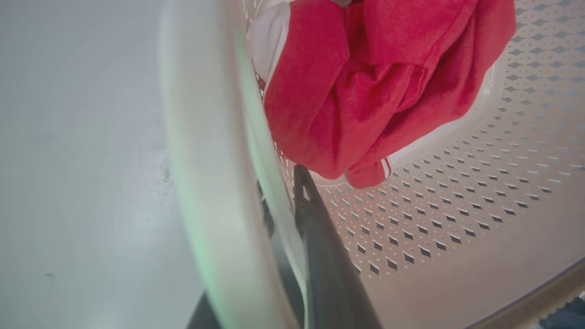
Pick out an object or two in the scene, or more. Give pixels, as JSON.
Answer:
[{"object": "smooth white loop handle", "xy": [200, 160]}]

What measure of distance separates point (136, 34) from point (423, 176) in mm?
377

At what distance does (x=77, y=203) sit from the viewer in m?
0.252

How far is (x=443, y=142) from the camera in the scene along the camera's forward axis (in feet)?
0.920

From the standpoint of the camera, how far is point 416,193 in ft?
0.840

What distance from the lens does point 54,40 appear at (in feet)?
0.780

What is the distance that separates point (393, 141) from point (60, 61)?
382 millimetres

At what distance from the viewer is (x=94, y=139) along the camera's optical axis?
27.1 cm

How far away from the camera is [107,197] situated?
256mm

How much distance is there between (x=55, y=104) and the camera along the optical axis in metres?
0.257

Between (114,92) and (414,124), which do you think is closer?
(414,124)

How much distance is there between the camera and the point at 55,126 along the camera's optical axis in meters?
0.264

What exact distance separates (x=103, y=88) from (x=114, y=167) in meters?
0.096

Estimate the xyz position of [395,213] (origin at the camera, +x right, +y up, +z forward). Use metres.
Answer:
(0.109, -0.059, 0.235)

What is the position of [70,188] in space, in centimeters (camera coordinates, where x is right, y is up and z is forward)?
(-26.3, -3.8, 25.4)

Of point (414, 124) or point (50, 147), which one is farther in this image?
point (50, 147)

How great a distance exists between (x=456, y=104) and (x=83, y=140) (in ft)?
1.359
